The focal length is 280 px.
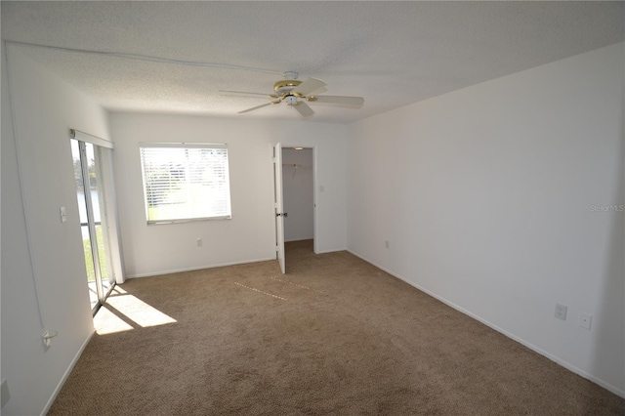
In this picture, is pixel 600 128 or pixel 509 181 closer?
pixel 600 128

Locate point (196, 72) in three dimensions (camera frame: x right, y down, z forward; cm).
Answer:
(-96, -112, 230)

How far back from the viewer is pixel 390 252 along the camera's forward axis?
13.8 feet

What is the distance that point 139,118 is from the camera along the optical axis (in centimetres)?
396

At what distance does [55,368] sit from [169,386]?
814 mm

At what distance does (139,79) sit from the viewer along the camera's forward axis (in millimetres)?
2457

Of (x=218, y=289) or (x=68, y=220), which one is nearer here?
(x=68, y=220)

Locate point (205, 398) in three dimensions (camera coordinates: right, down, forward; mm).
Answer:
(-751, 1342, 1952)

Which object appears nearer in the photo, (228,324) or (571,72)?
(571,72)

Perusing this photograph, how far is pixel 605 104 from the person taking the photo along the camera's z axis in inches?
75.7

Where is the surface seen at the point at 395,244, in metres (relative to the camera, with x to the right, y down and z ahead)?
(1.21, 0.54, 4.09)

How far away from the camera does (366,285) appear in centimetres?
380

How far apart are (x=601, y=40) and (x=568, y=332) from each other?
2106 millimetres

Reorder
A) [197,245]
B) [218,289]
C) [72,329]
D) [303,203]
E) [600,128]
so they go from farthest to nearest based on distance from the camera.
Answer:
[303,203]
[197,245]
[218,289]
[72,329]
[600,128]

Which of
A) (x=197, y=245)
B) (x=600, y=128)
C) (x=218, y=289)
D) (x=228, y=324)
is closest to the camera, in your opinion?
(x=600, y=128)

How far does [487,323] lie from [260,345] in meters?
2.25

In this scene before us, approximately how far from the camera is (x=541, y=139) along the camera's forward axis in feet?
7.49

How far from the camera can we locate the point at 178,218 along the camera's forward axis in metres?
4.33

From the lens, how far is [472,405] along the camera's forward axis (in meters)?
1.86

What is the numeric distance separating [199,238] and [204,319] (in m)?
1.75

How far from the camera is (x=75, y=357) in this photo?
2320 millimetres

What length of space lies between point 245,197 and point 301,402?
10.8 feet

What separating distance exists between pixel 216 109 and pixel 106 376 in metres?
3.06
